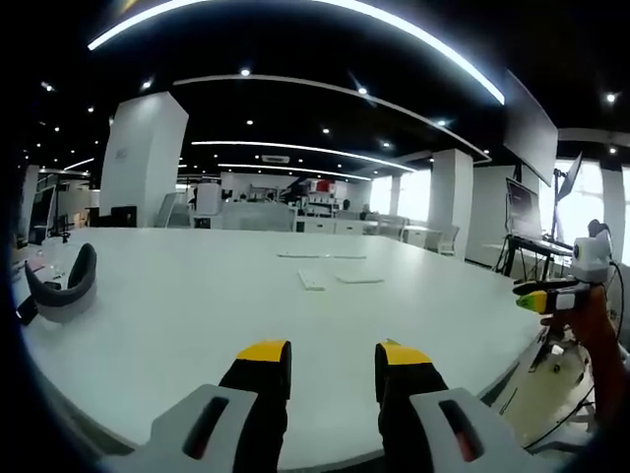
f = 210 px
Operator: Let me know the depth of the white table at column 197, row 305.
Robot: 0.26 metres
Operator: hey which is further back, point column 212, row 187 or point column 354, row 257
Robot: point column 212, row 187
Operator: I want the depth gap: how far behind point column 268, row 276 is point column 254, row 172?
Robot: 4.89 metres
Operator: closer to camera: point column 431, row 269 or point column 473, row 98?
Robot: point column 431, row 269
